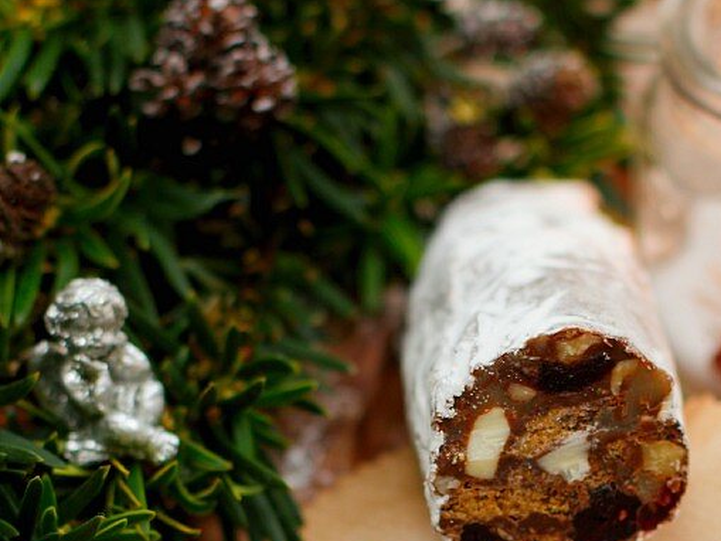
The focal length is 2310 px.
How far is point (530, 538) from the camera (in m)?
0.428
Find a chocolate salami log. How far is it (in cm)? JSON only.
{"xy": [541, 383], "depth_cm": 41.2}
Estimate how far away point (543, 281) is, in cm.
42.3
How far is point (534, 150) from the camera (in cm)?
49.6
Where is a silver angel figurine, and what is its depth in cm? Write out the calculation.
Pixel: (99, 378)
Opposite edges: (65, 288), (128, 455)
Span in the image = √((128 − 65)² + (455 − 288)²) = 178 px
Physical span ≈ 3.2 cm
Depth = focal length × physical span ÷ span in the image = 2310 × 3.2 ÷ 178 = 41.5 cm
